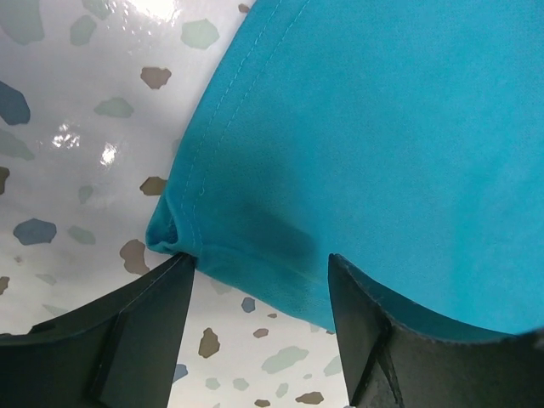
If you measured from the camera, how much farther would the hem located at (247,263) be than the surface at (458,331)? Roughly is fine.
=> Approx. 4 inches
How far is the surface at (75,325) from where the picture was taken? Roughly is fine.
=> Approx. 3 inches
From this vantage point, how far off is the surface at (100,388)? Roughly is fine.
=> Approx. 3 inches
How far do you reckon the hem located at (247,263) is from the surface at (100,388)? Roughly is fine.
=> Approx. 4 inches
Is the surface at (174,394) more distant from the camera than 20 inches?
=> No
